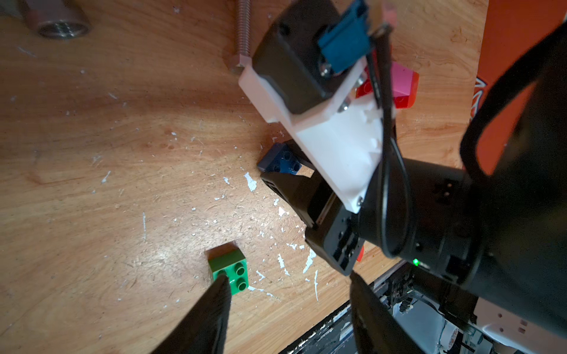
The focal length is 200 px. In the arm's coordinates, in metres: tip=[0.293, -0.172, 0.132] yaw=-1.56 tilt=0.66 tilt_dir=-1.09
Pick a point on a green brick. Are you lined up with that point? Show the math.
Green brick: pixel (229, 263)
Where the gripper would land if it went straight down: (217, 209)
Error right in the image ≈ 0.004 m
Error up in the image ≈ -0.046 m
Image right, in the arm's axes = (cos(yaw), sin(yaw)) = (cos(-1.56), sin(-1.56)) = (0.011, -1.000)
Image up, in the arm's axes = (-sin(yaw), cos(yaw)) = (1.000, 0.011)
Move = error right * image right + error up * image up = 0.004 * (0.011, -1.000) + (-0.046) * (1.000, 0.011) = (-0.046, -0.005) m
Goal = tip + move = (0.293, -0.172) + (-0.046, -0.005) = (0.247, -0.177) m
Distance to move = sqrt((-0.046)^2 + (-0.005)^2) = 0.046 m
Lined up (within 0.02 m)? 0.046 >= 0.02, so no
